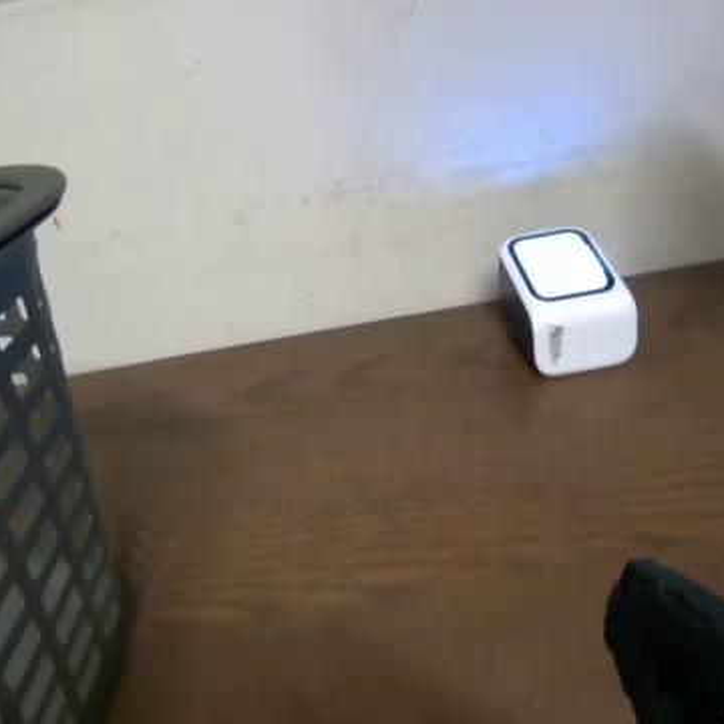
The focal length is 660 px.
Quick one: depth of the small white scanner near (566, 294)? 54.4 centimetres
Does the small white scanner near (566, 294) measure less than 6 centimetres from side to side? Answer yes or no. No
